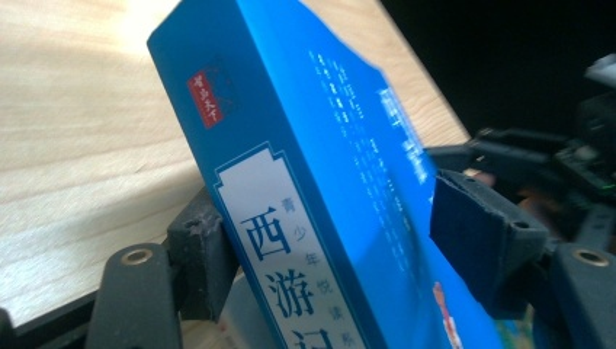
(1) Give me the direct distance from the spot at pixel x=240, y=201 to the spot at pixel x=63, y=233. Answer in centimeters. Roughly is fine.
Solution: About 7cm.
(2) Give me the direct distance from the spot at pixel x=594, y=173 to the spot at pixel x=318, y=83. Answer in centimeters. Roughly is fine.
Solution: About 19cm.
(3) Give me the direct distance from the spot at pixel x=347, y=172 to the spot at pixel x=209, y=226. Answer in centimeters. Roughly is fine.
Solution: About 4cm.
(4) The spot at pixel x=594, y=173 is less than 9cm from camera, true? Answer yes or no.
Solution: No.
(5) What's the distance to the spot at pixel x=347, y=172 from the camera position in centimeters? Roughly is fine.
Solution: About 8cm.
(6) Nearer to camera: the spot at pixel x=63, y=233, or the spot at pixel x=240, y=201?
Solution: The spot at pixel x=240, y=201.
(7) Given 10cm, is the spot at pixel x=209, y=226 nearer the camera than that? Answer yes or no.
Solution: Yes.
(8) How far does the camera sit from the spot at pixel x=10, y=242 in centimeters? Roughly is fine.
Solution: About 9cm.
